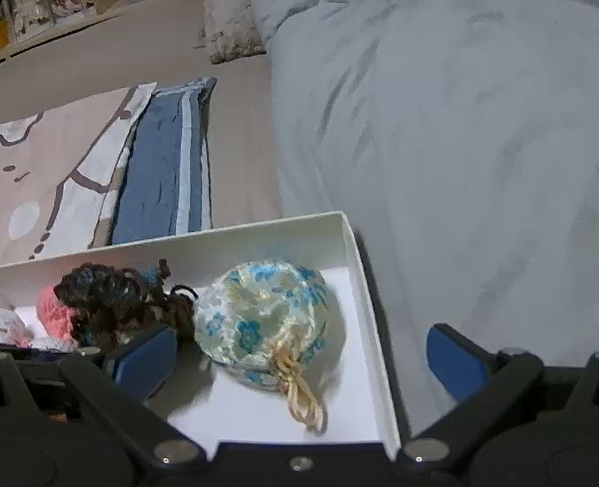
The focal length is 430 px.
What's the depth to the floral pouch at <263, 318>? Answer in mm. 248 millimeters.
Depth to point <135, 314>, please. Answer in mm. 235 millimeters.
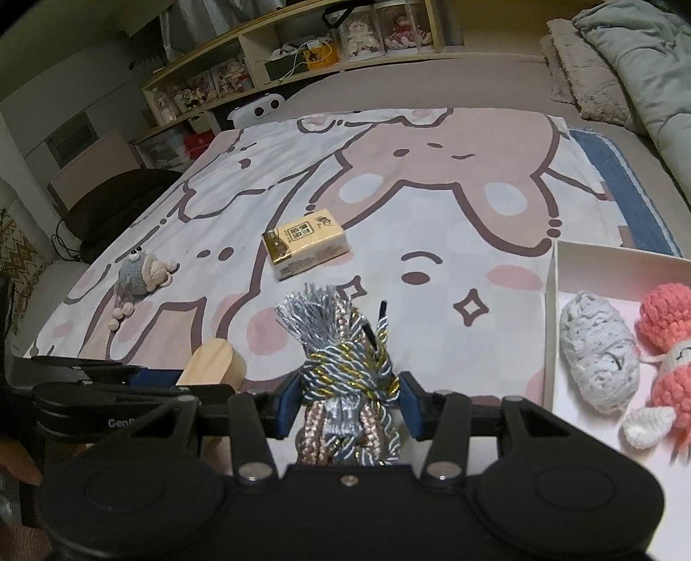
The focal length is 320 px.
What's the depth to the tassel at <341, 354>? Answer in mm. 132 millimeters.
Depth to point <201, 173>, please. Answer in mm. 534 millimeters.
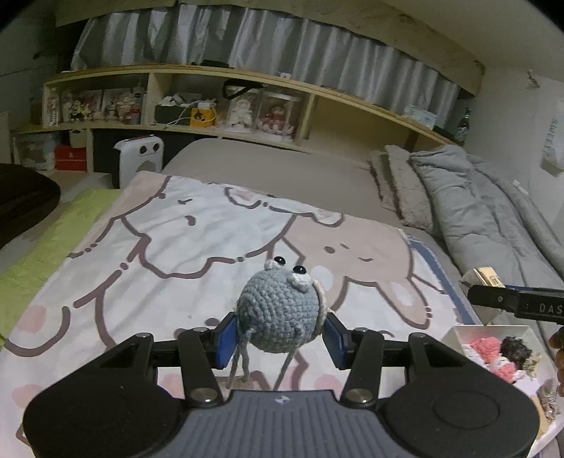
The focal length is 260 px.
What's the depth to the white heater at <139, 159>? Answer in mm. 889 millimeters.
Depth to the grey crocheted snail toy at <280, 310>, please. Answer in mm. 127 millimeters.
